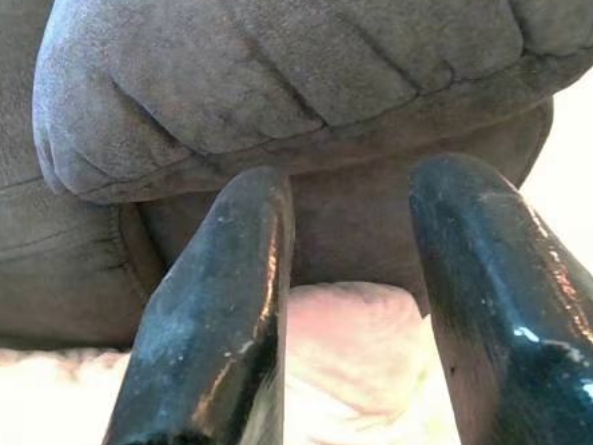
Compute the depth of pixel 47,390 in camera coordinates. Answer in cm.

~35.7 cm.

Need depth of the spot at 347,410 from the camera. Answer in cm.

~37.1 cm.

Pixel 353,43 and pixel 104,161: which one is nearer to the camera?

Pixel 353,43.

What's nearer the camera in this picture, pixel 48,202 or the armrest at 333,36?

The armrest at 333,36.

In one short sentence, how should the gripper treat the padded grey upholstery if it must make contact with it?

Press against it only lightly, so that the fabric is not snagged or marked.

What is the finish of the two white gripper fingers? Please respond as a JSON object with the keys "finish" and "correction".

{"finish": "glossy", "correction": "The gripper fingers are black, not white."}

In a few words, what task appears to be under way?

Possibly reaching for the pink fabric, though this is uncertain.

